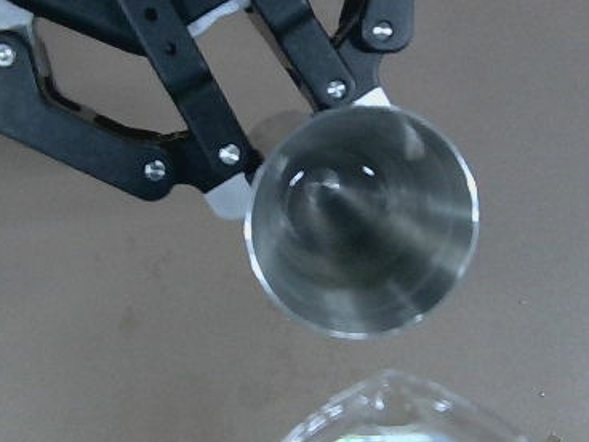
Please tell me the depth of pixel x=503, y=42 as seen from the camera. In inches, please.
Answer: About 16.3 inches from the camera.
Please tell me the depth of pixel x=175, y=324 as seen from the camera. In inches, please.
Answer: About 15.5 inches from the camera.
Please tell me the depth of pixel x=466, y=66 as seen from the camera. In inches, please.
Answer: About 16.2 inches from the camera.
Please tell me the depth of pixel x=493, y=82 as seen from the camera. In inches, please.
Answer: About 16.2 inches from the camera.
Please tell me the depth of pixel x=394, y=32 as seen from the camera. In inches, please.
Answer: About 7.1 inches from the camera.
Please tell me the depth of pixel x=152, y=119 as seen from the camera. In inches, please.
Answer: About 15.6 inches from the camera.
